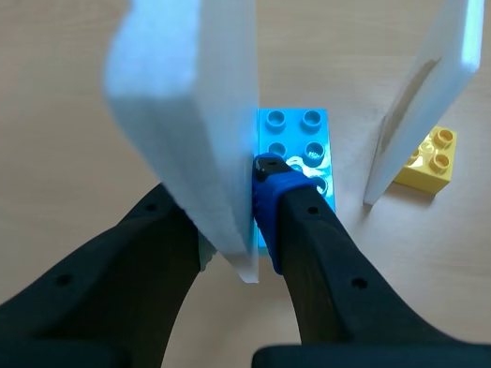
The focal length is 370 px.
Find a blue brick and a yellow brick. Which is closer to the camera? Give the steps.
Blue brick: pixel (294, 145), depth ≈ 16.3 cm
Yellow brick: pixel (426, 158), depth ≈ 19.9 cm
Compare the depths: 16.3 < 19.9
Closer: blue brick
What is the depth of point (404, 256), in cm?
20.1
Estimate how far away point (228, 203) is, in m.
0.070
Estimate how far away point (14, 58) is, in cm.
25.7
